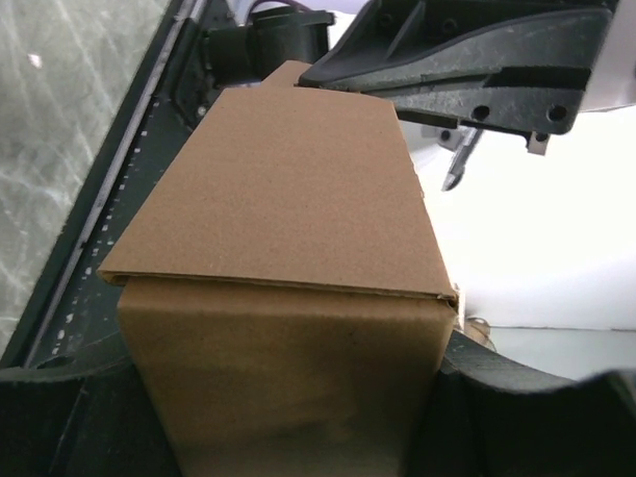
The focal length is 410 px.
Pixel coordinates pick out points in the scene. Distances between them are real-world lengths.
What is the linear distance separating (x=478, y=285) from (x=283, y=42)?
1.648 meters

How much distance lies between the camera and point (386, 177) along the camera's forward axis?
0.096 m

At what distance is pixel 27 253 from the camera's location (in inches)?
10.72

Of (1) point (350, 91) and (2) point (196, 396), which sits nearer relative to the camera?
(2) point (196, 396)

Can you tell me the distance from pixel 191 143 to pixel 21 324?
24.6 cm

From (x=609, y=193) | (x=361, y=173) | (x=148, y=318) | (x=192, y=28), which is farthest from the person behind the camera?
(x=609, y=193)

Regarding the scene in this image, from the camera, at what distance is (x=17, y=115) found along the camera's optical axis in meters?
0.267

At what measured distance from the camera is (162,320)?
64mm

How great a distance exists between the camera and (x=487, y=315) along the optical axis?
6.905ft

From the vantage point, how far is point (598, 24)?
155mm

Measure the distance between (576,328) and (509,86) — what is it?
2445 mm

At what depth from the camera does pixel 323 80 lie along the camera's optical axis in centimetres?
15.4

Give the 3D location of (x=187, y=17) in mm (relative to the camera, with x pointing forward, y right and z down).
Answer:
(456, -146, -248)

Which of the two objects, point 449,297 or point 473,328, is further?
point 473,328

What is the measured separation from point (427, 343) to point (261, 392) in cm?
3.1

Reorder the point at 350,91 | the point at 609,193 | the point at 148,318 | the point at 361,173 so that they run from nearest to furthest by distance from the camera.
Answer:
the point at 148,318, the point at 361,173, the point at 350,91, the point at 609,193

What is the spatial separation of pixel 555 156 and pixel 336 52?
1102 mm

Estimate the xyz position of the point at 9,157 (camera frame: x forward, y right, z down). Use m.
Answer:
(0.262, -0.200, -0.052)

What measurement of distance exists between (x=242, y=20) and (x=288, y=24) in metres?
0.215

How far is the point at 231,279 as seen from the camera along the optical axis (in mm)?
66

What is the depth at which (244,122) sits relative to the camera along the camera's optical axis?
118 millimetres

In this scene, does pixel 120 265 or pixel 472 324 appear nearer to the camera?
pixel 120 265

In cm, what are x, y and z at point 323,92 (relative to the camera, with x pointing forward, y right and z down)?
(14.4, 0.2, -5.2)
